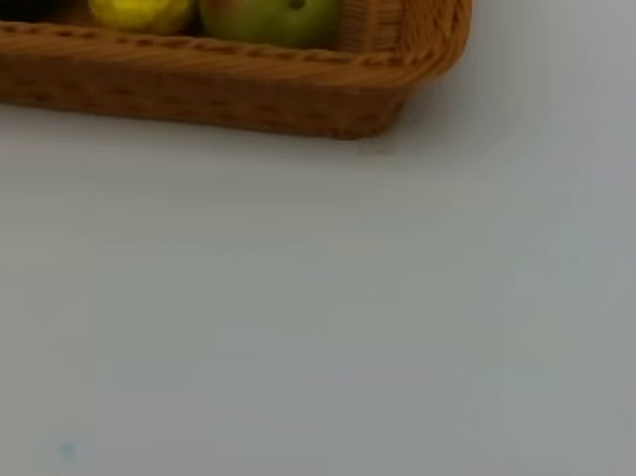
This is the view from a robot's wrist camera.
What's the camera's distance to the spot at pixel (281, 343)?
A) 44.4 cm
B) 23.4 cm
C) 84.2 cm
A
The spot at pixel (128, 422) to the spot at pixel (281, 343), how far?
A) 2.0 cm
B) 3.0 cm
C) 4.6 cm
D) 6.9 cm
D
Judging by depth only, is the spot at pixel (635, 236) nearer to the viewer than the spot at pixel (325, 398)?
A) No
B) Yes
A
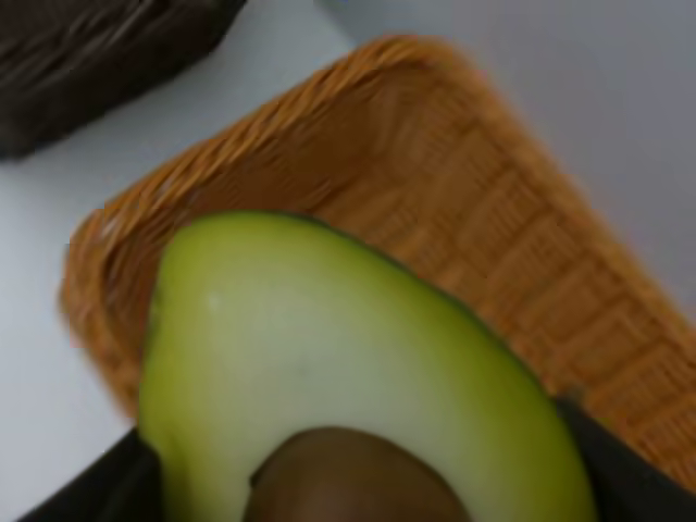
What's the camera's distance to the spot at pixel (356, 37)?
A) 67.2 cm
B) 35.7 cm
B
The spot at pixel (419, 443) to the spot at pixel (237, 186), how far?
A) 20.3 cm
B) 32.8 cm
A
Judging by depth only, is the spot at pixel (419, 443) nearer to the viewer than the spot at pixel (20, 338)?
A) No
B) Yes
B
